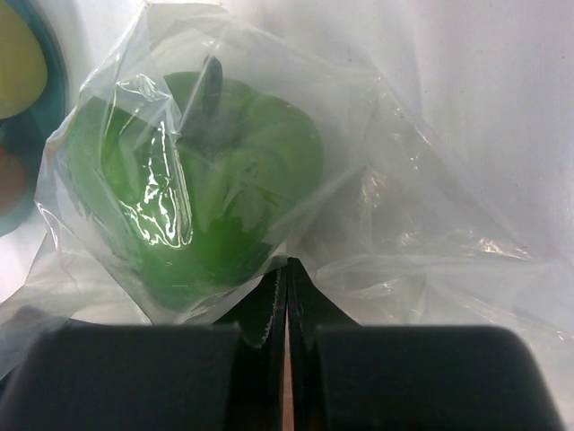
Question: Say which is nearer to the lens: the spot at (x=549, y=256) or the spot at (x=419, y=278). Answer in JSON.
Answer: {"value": "spot at (x=549, y=256)"}

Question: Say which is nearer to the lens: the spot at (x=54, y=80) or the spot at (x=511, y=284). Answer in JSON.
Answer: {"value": "spot at (x=511, y=284)"}

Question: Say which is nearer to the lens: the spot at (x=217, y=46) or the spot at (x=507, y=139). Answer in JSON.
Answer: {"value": "spot at (x=507, y=139)"}

